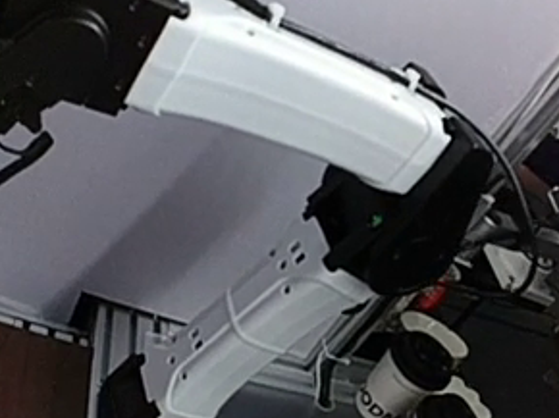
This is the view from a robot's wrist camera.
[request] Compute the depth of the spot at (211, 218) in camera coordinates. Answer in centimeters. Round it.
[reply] 68 cm
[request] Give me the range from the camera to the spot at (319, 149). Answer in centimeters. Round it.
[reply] 34 cm
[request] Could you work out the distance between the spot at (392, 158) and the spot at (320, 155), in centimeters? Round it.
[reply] 4 cm
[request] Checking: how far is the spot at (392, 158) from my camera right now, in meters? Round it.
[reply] 0.35 m
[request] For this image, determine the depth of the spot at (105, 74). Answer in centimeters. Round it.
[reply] 26 cm
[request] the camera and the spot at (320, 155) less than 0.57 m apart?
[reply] Yep
